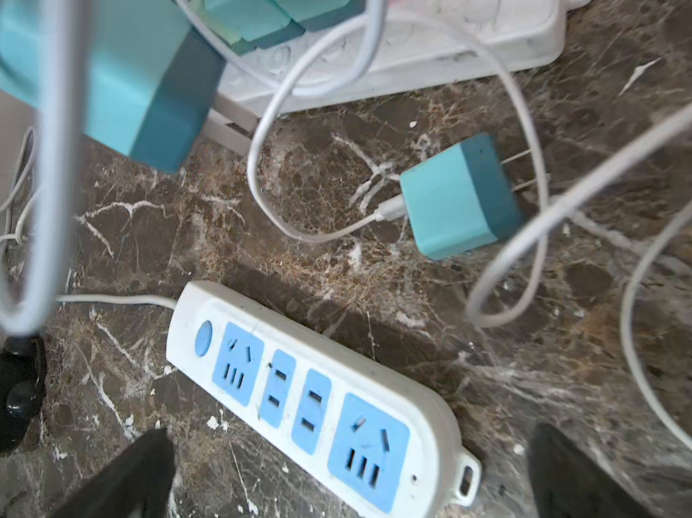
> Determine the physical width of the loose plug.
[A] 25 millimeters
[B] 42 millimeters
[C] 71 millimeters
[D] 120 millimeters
[B] 42 millimeters
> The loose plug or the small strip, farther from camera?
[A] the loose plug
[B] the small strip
[B] the small strip
